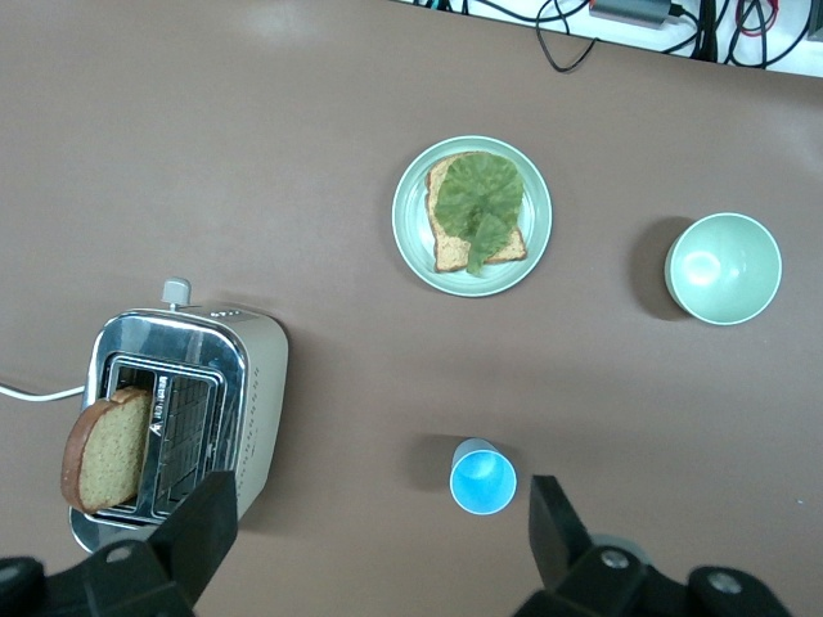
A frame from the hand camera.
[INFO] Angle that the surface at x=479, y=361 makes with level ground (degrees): 0
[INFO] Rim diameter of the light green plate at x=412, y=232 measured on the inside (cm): 18.7
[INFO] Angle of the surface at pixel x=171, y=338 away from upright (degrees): 87
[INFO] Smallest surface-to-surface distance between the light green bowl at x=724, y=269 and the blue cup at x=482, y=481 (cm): 28.4
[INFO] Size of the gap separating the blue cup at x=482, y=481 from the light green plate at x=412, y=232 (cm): 17.7
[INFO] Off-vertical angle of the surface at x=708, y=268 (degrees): 82
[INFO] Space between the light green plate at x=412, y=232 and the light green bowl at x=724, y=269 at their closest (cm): 14.1
